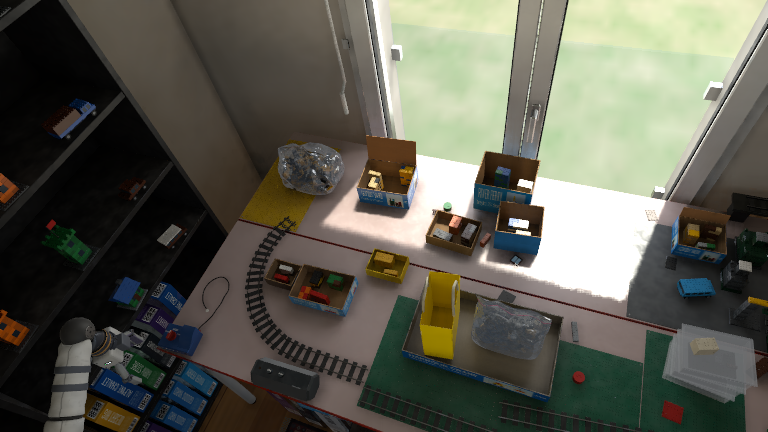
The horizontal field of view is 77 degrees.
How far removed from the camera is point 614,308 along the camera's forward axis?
1.530 metres

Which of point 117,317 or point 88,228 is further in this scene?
point 117,317

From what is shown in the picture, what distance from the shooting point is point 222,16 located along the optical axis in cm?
187.8

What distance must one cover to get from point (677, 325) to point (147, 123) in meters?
1.746

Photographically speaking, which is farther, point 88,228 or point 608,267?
point 608,267

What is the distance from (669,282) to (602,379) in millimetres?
412

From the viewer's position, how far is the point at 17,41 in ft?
4.520

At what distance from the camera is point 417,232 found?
1.789m

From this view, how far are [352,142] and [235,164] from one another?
2.537ft

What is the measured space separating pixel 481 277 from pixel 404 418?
0.527 m

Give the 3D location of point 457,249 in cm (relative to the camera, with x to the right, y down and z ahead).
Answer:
(25.9, 11.8, 170.4)

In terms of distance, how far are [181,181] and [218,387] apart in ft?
3.416

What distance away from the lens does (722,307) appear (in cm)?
148.7

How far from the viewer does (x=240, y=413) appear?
2207mm

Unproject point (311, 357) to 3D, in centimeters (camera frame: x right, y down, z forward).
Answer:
(-23.4, 45.7, 155.8)

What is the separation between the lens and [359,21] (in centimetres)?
161.0

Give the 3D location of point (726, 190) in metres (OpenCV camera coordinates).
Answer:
(1.207, -0.090, 1.700)

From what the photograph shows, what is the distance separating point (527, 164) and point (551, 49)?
0.442 meters

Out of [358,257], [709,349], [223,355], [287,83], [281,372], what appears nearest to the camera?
[709,349]

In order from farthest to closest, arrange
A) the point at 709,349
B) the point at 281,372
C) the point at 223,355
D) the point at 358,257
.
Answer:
the point at 358,257 > the point at 223,355 > the point at 281,372 > the point at 709,349

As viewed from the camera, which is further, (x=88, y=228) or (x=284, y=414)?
(x=284, y=414)

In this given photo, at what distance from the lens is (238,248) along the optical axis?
1847mm

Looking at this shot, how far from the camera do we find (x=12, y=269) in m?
1.446
